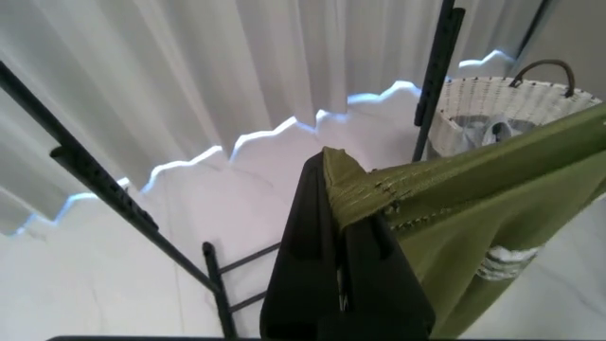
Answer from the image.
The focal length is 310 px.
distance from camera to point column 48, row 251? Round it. About 120 cm.
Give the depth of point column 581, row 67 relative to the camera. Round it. About 122 cm.
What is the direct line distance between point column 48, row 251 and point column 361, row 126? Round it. About 142 cm.
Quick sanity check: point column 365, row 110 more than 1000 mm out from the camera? Yes.
